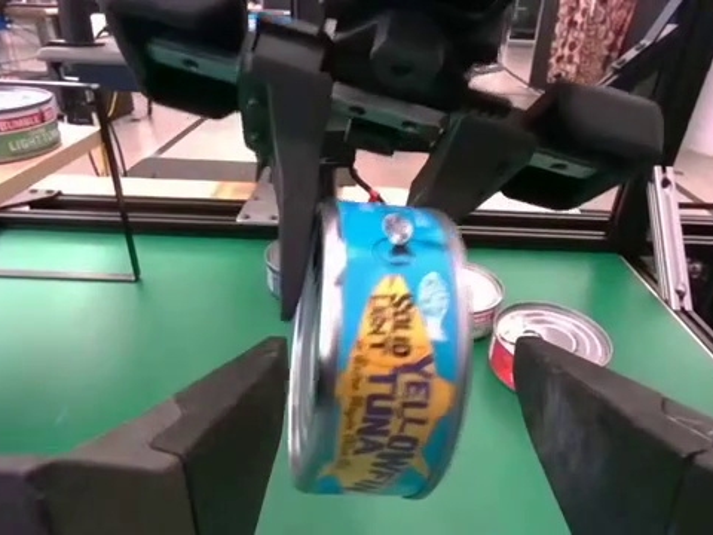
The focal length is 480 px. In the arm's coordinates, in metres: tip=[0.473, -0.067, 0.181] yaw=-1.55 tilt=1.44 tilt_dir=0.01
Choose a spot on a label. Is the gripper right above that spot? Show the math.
Label: at (392, 349)
Spot straight below the gripper: (403, 355)
Error right in the image: about -0.003 m
Error up in the image: about -0.004 m
Image right, in the arm's axes = (cos(yaw), sin(yaw)) = (cos(-1.55), sin(-1.55)) = (0.021, -1.000)
Image up, in the arm's axes = (-sin(yaw), cos(yaw)) = (1.000, 0.021)
Move = error right * image right + error up * image up = -0.003 * (0.021, -1.000) + (-0.004) * (1.000, 0.021) = (-0.004, 0.003) m
Goal = tip + move = (0.473, -0.067) + (-0.004, 0.003) = (0.469, -0.064) m
Distance to move = sqrt((-0.004)^2 + 0.003^2) = 0.005 m
Lined up (within 0.02 m)? 0.005 < 0.02, so yes
